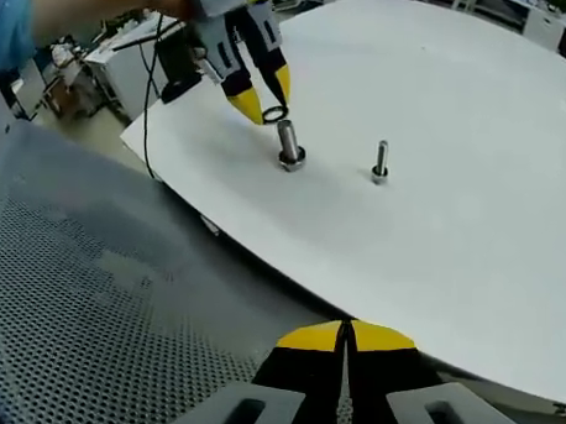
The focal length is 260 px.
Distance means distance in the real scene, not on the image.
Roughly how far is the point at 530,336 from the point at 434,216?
0.602ft

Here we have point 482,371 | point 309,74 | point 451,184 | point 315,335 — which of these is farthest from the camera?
point 309,74

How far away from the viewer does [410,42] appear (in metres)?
0.501

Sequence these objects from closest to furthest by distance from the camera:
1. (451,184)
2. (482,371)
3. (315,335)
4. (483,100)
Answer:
1. (315,335)
2. (482,371)
3. (451,184)
4. (483,100)

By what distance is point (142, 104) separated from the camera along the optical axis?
1824 mm

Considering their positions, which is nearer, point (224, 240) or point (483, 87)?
point (224, 240)

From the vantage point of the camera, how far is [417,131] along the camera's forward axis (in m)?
0.331

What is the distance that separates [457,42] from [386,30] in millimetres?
209

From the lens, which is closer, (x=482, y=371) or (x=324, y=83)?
(x=482, y=371)

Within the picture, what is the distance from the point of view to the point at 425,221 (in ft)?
0.844

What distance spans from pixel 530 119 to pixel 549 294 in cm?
34.8

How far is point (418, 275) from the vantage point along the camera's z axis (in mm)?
230

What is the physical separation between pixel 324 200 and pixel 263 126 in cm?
17.8

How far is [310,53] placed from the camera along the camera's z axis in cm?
52.7

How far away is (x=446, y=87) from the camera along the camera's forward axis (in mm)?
378

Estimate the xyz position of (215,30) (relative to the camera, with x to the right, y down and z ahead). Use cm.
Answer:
(-7.0, -16.1, 19.0)

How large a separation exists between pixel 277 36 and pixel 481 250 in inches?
12.67

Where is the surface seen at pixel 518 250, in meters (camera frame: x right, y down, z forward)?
(0.263, 0.047, 0.205)

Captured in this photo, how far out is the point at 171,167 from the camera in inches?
15.99

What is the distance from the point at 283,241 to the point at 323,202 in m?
0.066

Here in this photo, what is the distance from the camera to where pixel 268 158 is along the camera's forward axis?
0.360 meters

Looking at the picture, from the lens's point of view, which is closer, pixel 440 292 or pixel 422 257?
pixel 440 292

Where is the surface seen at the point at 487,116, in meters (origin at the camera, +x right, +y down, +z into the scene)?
(0.338, -0.165, 0.320)
